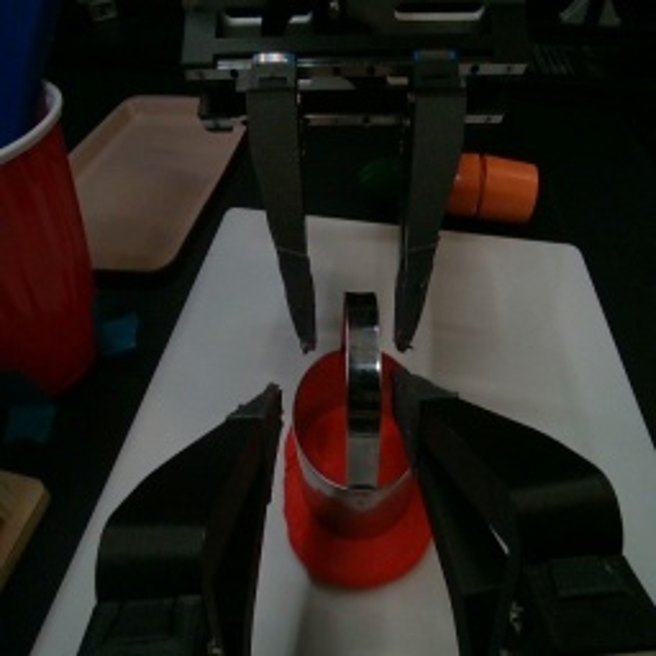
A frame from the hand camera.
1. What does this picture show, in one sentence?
Two robot grippers are positioned around a metal cutter pressed on red dough on a white board.
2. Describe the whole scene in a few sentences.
A white board lies on a dark surface with a flat piece of red dough on it and a round metal cutter with a handle standing on the dough. Black gripper fingers reach in from the bottom, and a second pair of dark gripper fingers comes down from the top. Around the board are a red cup and a tan tray on the left, and an orange object behind it.
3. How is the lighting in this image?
Dim, with dark surroundings
4. How far is the cutter located at 362,385 to the spot at 585,198?
11.1 inches
